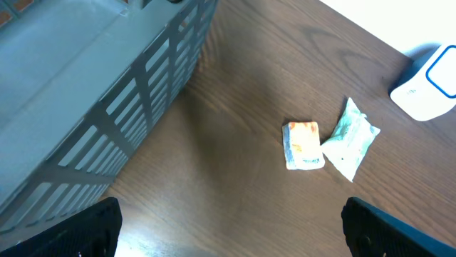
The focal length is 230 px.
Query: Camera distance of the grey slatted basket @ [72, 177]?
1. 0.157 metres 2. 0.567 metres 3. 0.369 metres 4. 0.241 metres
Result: 1.
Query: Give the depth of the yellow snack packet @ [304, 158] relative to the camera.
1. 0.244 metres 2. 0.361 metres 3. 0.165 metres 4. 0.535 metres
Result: 2.
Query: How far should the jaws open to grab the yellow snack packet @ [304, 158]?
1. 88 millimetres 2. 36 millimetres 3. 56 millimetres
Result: 3.
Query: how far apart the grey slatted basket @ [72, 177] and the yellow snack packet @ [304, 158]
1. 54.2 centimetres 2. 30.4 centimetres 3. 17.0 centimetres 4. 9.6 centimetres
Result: 2.
